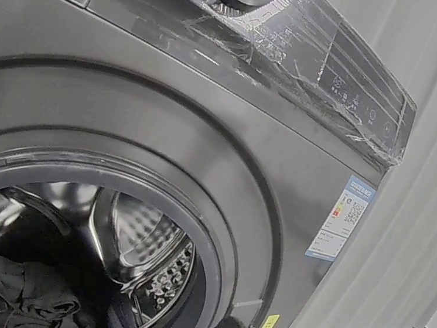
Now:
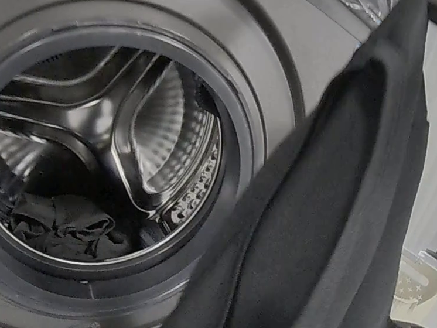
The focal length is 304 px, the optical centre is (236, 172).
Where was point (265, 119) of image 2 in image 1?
[238, 251]
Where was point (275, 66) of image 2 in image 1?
[255, 201]
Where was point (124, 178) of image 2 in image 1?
[99, 251]
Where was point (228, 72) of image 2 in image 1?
[200, 210]
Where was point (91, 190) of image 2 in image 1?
[65, 258]
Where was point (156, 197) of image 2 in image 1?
[131, 270]
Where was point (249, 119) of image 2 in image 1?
[220, 253]
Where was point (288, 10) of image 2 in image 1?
[277, 146]
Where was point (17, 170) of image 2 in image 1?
out of view
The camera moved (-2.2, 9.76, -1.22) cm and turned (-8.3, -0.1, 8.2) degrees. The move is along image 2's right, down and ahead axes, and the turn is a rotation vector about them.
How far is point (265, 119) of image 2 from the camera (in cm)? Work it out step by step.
In image 1: (238, 251)
Lens distortion: small
Without the rotation = (238, 251) rotated by (8.3, 0.1, -8.2) degrees = (246, 204)
Parallax in y = 204 - 119 = 85 px
Pixels from centre = 204 - 172 = 32 px
Depth = (focal length * move down - pixels from centre * move ahead) / parallax = (304 * 9.76 - 32 * (-1.22)) / 85 = (2967.04 - (-39.04)) / 85 = 3006.08 / 85 = 35.4 cm
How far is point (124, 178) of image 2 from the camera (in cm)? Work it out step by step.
In image 1: (99, 251)
Lens distortion: too large to triangulate
Depth by eye ≈ 58.6 cm
